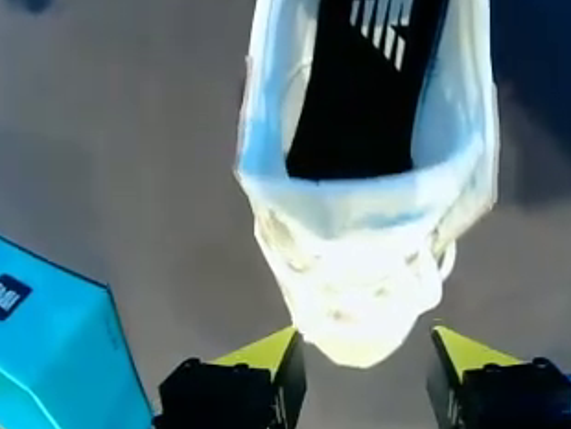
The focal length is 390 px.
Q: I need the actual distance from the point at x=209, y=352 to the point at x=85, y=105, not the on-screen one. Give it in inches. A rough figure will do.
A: 10 inches
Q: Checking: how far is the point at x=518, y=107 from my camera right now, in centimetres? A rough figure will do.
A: 19 centimetres
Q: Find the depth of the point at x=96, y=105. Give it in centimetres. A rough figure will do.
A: 27 centimetres
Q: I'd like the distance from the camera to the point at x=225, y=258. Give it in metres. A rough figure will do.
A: 0.30 metres
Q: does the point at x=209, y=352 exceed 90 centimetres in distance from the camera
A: no
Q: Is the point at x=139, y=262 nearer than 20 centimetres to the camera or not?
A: no
